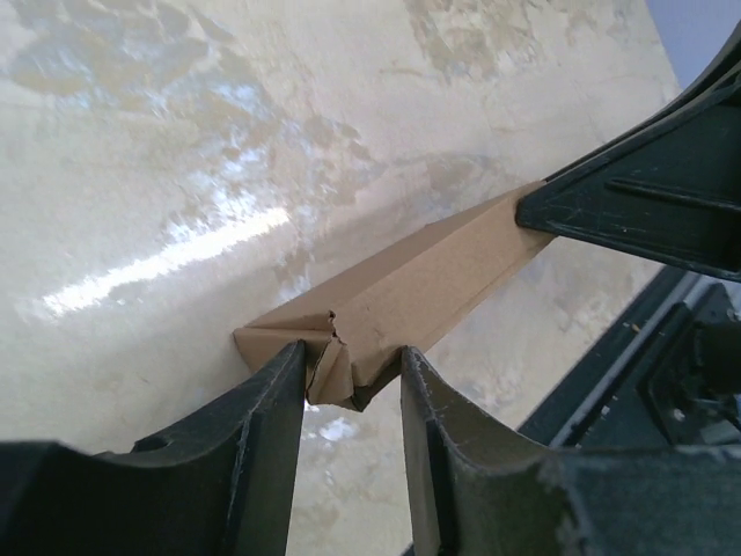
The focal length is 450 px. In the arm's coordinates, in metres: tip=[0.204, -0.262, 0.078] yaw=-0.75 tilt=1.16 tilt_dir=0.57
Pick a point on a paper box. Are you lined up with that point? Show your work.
Paper box: pixel (428, 283)
Spot straight below the gripper: (352, 356)
Offset right in the picture ≈ 0.024 m
Offset up in the picture ≈ 0.025 m
Picture right, in the arm's axes = (cos(yaw), sin(yaw)) = (cos(-0.75), sin(-0.75)) = (0.732, -0.682)
Picture up, in the arm's axes = (-sin(yaw), cos(yaw)) = (0.682, 0.732)
Move = offset right · picture right + offset up · picture up = 0.024 · (0.732, -0.682) + 0.025 · (0.682, 0.732) = (0.035, 0.002) m
New position = tip + move = (0.204, -0.262) + (0.035, 0.002) = (0.239, -0.260) m
Distance to move = √(0.035² + 0.002²) = 0.035 m
Lined up (within 0.02 m)? 0.035 ≥ 0.02, so no
